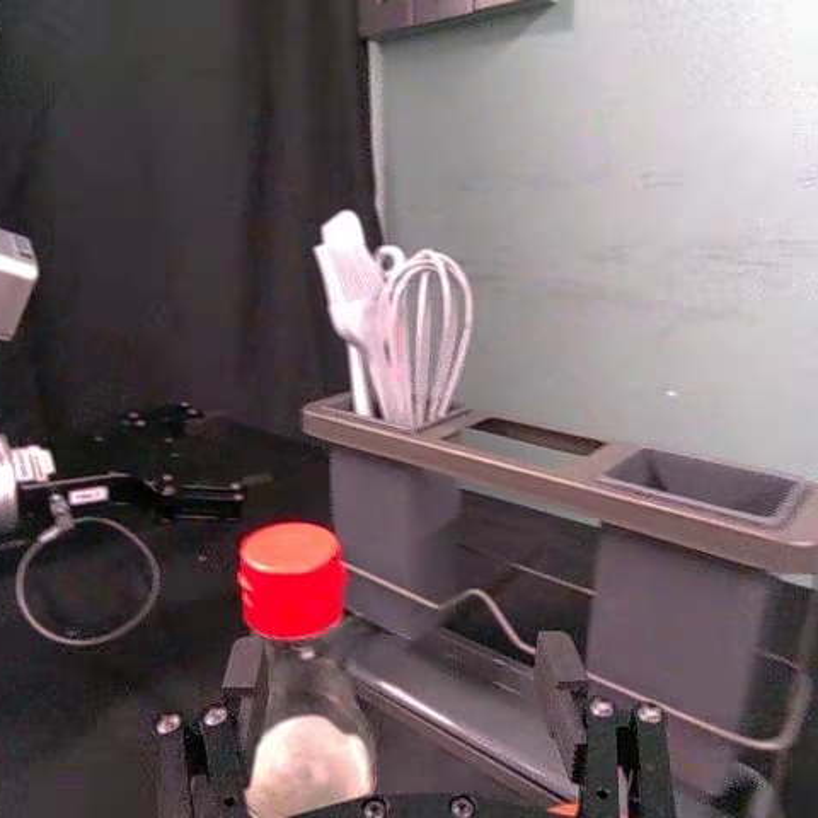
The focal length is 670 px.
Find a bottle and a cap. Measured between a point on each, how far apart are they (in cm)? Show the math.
Bottle: pixel (293, 617), depth ≈ 18.6 cm
Cap: pixel (290, 561), depth ≈ 18.7 cm
Offset across the image ≈ 1.5 cm
Depth offset = 18.7 - 18.6 = 0.1 cm
Distance = √(offset across the image² + depth offset²) = √(1.5² + 0.1²) = 1.5 cm
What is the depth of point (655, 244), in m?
0.759
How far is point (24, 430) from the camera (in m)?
0.815
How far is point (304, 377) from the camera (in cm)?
101.4
